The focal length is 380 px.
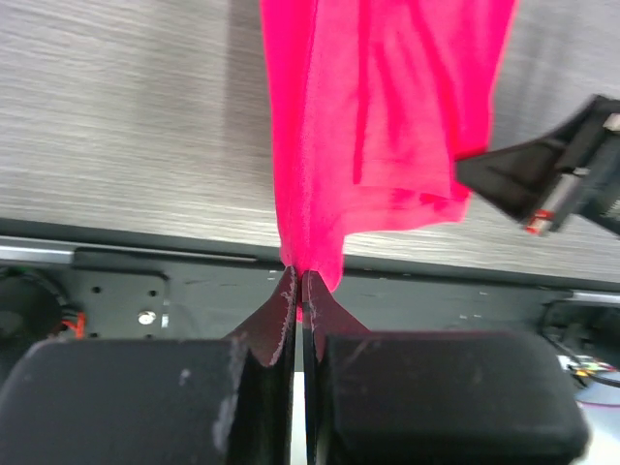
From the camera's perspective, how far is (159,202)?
28.7 cm

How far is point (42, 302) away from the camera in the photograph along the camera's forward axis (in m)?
0.26

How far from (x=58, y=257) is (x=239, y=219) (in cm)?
13.5

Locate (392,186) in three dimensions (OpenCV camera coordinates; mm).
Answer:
(69, -41, 321)

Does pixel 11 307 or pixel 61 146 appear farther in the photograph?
pixel 61 146

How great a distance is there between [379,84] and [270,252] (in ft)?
0.53

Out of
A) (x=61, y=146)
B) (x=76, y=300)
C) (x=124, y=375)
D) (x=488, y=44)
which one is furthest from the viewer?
(x=488, y=44)

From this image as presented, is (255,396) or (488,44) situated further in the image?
(488,44)

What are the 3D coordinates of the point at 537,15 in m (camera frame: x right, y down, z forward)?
(0.194, -0.189, 0.323)

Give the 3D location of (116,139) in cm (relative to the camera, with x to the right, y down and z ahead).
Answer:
(-13.7, -6.7, 26.6)

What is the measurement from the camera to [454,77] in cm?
30.8

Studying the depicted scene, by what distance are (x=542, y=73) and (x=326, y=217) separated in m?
0.24

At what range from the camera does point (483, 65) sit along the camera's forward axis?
0.31 metres

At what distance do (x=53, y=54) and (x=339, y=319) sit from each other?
0.26 metres

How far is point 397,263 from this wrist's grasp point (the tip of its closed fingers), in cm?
23.2

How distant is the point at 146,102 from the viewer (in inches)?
10.39

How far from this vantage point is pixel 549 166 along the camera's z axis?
0.920 ft

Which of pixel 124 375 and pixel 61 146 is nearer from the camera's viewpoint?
pixel 124 375

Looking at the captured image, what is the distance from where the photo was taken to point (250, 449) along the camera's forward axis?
4.7 cm

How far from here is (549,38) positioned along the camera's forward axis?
1.093 ft

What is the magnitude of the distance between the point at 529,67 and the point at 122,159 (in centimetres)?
35.0

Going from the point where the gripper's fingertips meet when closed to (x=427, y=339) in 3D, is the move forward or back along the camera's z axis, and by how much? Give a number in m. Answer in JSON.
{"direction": "back", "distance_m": 0.114}

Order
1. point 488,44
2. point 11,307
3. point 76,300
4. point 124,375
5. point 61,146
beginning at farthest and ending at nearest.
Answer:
point 488,44
point 76,300
point 61,146
point 11,307
point 124,375

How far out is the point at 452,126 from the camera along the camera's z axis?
320 mm

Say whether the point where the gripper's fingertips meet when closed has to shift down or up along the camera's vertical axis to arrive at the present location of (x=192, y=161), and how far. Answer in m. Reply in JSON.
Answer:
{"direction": "up", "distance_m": 0.073}

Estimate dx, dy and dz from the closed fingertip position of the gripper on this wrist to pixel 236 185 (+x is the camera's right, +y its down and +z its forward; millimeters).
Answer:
(-55, -57, 149)
